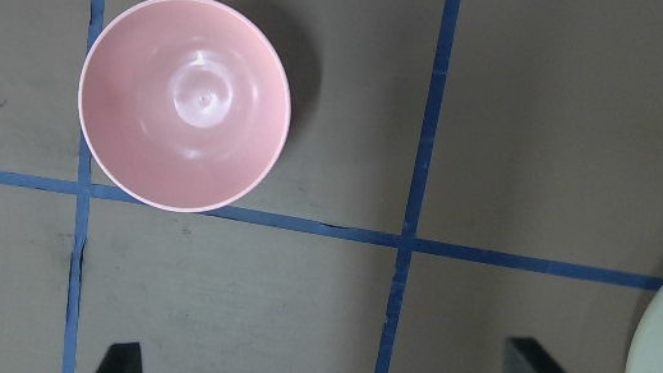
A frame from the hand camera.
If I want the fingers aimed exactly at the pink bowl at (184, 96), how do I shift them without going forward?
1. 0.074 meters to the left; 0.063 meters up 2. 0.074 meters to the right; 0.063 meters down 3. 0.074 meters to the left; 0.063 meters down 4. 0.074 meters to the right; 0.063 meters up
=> 1
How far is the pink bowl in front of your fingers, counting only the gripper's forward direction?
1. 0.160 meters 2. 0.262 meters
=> 2
